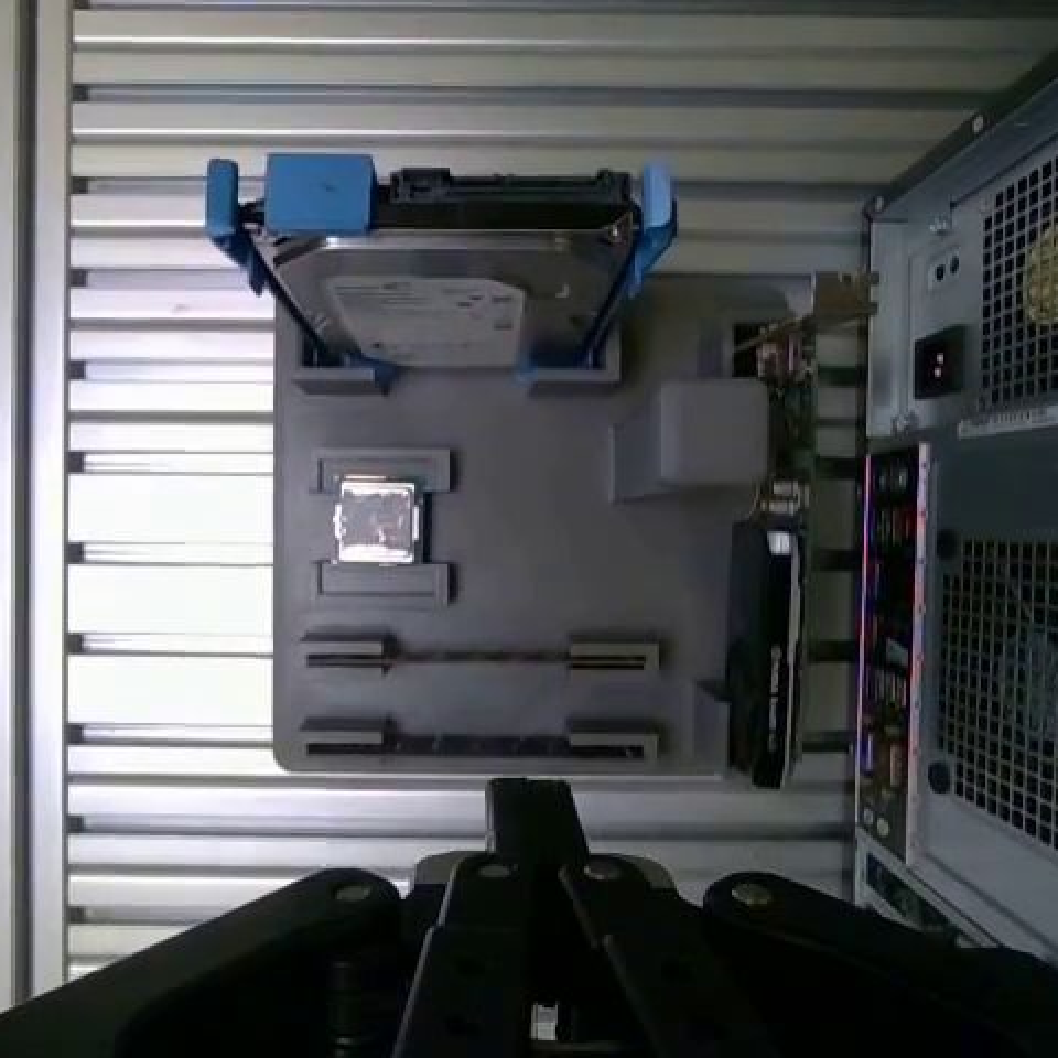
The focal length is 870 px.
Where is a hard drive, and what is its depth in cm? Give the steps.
Location: (419, 270)
Edge pixels: (245, 271), (646, 271)
Size in the image = 646 - 245 = 401 px
Actual size ≈ 11.1 cm
Depth = focal length · actual size / size in the image = 870 · 11.1 / 401 = 24.1 cm
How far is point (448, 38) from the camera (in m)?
0.372
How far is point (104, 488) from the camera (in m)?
0.375
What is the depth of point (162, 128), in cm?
37.4
